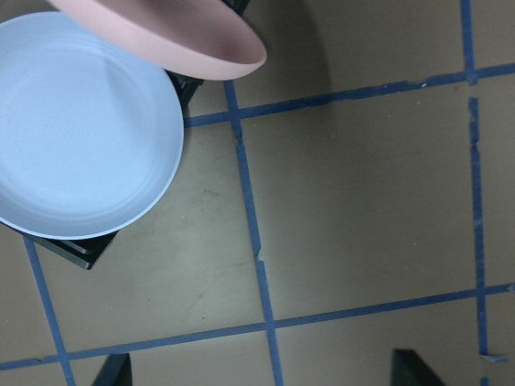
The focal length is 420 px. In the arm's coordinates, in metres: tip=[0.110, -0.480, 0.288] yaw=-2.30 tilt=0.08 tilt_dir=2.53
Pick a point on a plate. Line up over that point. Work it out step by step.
Plate: at (62, 125)
Spot straight below the gripper: (235, 209)
Offset right in the picture ≈ -0.163 m
Offset up in the picture ≈ 0.092 m
Picture right, in the arm's axes = (cos(yaw), sin(yaw)) = (cos(-2.30), sin(-2.30)) = (-0.666, -0.746)
Picture up, in the arm's axes = (-sin(yaw), cos(yaw)) = (0.746, -0.666)
Move = offset right × picture right + offset up × picture up = -0.163 × (-0.666, -0.746) + 0.092 × (0.746, -0.666) = (0.177, 0.060) m
Goal = tip + move = (0.110, -0.480) + (0.177, 0.060) = (0.287, -0.420) m
Length of the move = √(0.177² + 0.060²) = 0.187 m
Lined up before moving (within 0.02 m)? 0.187 ≥ 0.02, so no
